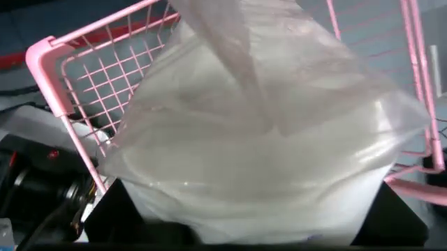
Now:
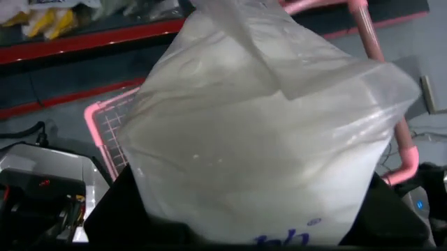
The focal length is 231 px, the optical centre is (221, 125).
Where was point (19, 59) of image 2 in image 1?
out of view
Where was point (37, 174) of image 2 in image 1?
[46, 143]
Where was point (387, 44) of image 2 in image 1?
out of view
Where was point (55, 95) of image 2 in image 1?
hidden
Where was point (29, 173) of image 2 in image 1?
[37, 141]
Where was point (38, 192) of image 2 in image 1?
[47, 163]
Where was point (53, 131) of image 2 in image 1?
hidden
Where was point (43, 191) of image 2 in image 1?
[52, 162]
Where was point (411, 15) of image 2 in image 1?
out of view
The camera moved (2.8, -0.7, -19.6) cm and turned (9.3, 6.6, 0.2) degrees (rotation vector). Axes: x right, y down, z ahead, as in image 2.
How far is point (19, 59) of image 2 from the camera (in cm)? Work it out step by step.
Match in image 1: out of view, so can't triangulate
Depth ≈ 62.7 cm
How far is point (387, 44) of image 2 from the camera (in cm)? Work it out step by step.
Match in image 1: out of view, so can't triangulate
Depth ≈ 161.9 cm
